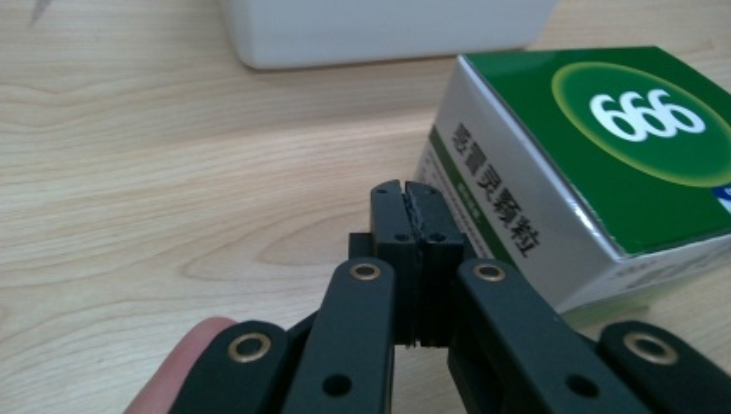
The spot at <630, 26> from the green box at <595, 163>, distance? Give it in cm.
About 35.0 cm, straight-line.
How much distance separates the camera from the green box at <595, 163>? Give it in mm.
Close to 103 mm.
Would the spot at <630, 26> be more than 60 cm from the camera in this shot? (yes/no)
No.
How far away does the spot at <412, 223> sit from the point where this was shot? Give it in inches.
3.6 in or so.
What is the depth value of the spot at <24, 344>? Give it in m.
That's 0.115 m.
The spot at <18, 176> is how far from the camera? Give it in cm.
Roughly 15.2 cm.
